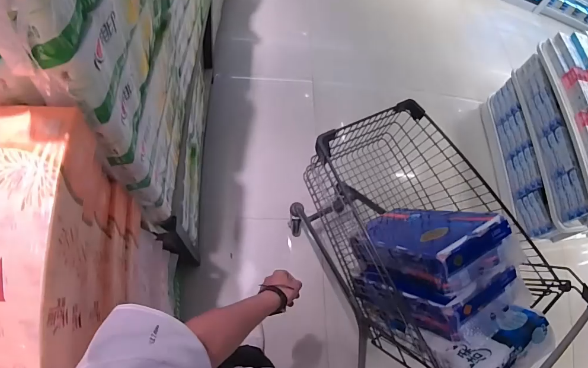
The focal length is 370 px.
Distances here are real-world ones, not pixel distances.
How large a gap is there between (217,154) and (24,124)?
137.3 cm

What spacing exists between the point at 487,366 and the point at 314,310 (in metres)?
1.052

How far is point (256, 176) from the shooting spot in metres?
1.722

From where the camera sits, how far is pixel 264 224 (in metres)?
1.644

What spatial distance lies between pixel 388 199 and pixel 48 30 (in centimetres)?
120.1

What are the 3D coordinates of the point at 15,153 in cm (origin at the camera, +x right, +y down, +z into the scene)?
(-32.5, -3.2, 33.2)

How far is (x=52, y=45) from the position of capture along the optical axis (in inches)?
11.53

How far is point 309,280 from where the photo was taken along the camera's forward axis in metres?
1.587

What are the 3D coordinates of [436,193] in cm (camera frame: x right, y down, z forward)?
(46.6, 3.3, 113.8)

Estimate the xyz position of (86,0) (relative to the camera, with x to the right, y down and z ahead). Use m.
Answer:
(-0.239, -0.202, 0.325)

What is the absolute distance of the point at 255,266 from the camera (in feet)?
5.157

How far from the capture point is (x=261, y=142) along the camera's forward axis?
1.781 meters

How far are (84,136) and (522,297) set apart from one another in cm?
88.0

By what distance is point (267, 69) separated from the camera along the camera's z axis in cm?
189.3

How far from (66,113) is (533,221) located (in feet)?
6.535

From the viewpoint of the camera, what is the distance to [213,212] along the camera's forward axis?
5.306 feet

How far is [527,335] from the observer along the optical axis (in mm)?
566
